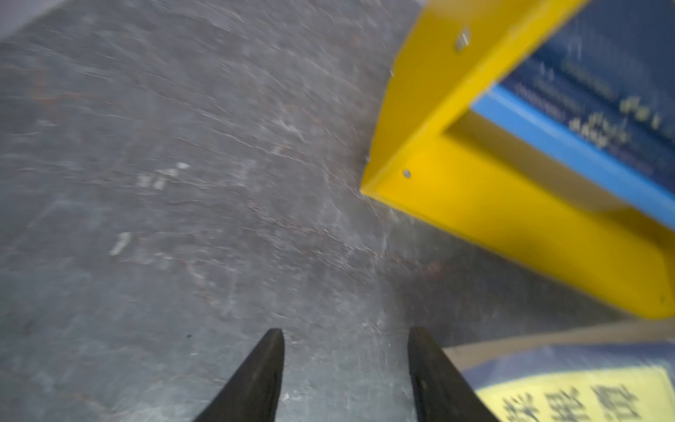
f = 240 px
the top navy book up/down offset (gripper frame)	Up: 99 millimetres.
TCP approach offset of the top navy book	54 millimetres.
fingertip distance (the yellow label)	137 millimetres.
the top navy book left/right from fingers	Right: 115 millimetres.
